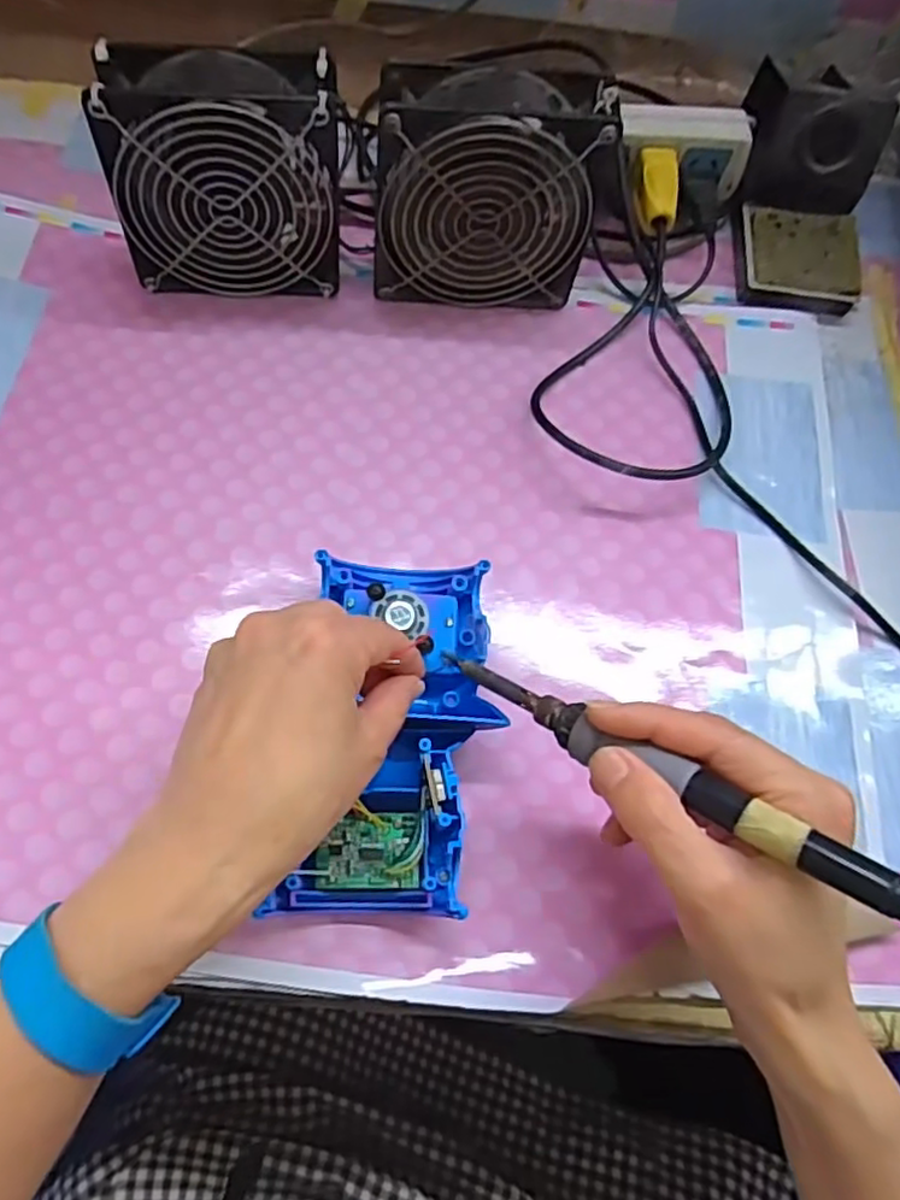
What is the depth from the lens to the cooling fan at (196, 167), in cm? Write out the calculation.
Opposite edges: (211, 46), (211, 294)
Physical span parallel to the image plane ≈ 13.6 cm
Span in the image = 294 - 46 = 248 px
Focal length ≈ 750 px
Depth = focal length * physical span / span in the image = 750 * 13.6 / 248 = 41.1 cm
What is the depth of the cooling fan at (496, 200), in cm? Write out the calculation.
Opposite edges: (377, 128), (621, 128)
Physical span parallel to the image plane ≈ 13.5 cm
Span in the image = 621 - 377 = 244 px
Depth = focal length * physical span / span in the image = 750 * 13.5 / 244 = 41.5 cm
